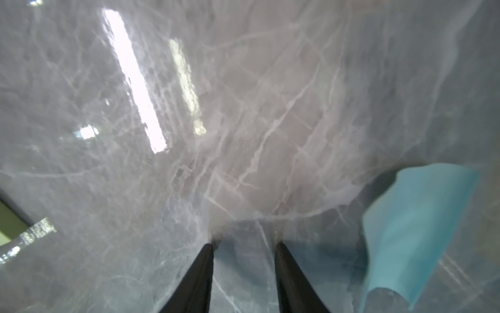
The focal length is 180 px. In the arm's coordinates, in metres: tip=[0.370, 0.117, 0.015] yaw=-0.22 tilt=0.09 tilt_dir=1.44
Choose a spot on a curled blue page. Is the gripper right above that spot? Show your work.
Curled blue page: at (419, 230)
Where the gripper would land: (245, 247)
Error right in the picture ≈ 0.088 m
Error up in the picture ≈ 0.016 m
Picture right, in the arm's axes = (cos(yaw), sin(yaw)) = (cos(-0.22), sin(-0.22)) = (0.976, -0.218)
Picture up, in the arm's axes = (-sin(yaw), cos(yaw)) = (0.218, 0.976)
Move = error right × picture right + error up × picture up = 0.088 × (0.976, -0.218) + 0.016 × (0.218, 0.976) = (0.089, -0.004) m
Goal = tip + move = (0.370, 0.117) + (0.089, -0.004) = (0.459, 0.113) m
Length of the move = √(0.089² + (-0.004)²) = 0.089 m
Lined up (within 0.02 m)? 0.089 ≥ 0.02, so no
